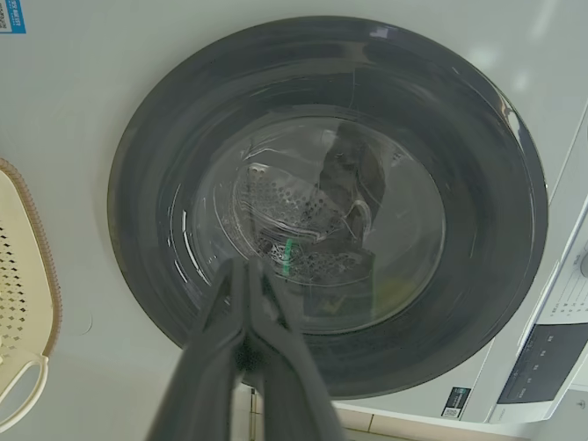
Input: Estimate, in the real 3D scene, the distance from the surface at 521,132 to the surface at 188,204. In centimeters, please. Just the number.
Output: 36.5
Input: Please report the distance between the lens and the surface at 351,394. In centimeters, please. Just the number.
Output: 59.2
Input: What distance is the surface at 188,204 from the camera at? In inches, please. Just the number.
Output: 20.8
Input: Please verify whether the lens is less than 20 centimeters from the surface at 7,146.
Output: No
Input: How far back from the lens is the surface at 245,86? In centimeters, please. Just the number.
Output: 42.5
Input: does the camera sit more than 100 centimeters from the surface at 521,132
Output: No
